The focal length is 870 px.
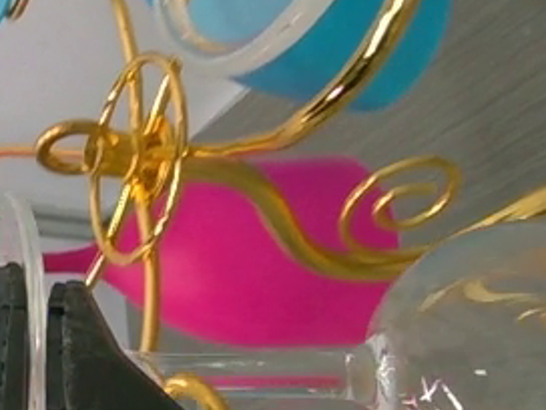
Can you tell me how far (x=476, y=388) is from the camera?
0.604 feet

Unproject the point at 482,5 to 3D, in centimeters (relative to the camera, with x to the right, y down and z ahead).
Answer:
(12.3, -12.4, 58.2)

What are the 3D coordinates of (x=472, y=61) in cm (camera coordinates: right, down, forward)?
(11.7, -8.9, 58.2)

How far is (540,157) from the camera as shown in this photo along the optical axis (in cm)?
53.4

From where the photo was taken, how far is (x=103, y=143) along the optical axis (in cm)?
22.4

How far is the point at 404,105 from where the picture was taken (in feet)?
2.049

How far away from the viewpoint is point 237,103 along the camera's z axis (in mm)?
799

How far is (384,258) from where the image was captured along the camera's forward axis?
29.9 centimetres

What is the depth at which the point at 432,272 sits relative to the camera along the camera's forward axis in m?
0.196

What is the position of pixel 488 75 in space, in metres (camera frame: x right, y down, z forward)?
(0.124, -0.078, 0.571)

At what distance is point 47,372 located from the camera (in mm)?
96

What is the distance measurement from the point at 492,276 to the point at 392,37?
7.9cm

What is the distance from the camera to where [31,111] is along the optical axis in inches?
30.90
